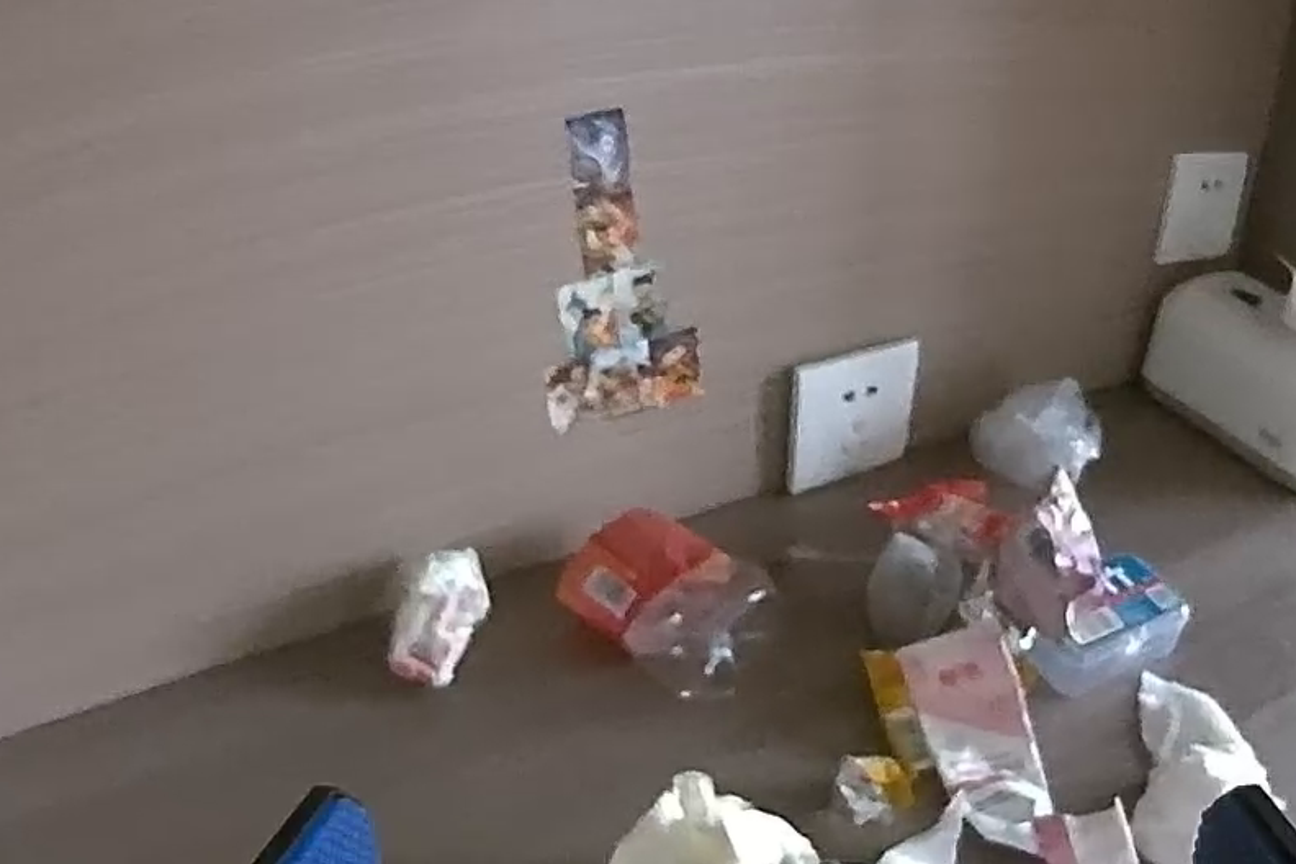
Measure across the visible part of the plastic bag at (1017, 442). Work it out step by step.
Real span ≈ 7.9 cm
Endpoints: (974, 456), (1096, 417)
Span in the image = √((1096 - 974)² + (456 - 417)²) = 128 px
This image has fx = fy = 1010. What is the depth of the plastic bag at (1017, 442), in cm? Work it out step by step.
Distance from the camera = focal length · real span / span in the image = 1010 · 7.9 / 128 = 62.3 cm
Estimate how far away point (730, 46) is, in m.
0.430
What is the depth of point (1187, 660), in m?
0.504
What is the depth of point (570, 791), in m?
0.428
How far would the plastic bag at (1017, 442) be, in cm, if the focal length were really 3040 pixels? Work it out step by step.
Distance from the camera = focal length · real span / span in the image = 3040 · 7.9 / 128 = 187.6 cm
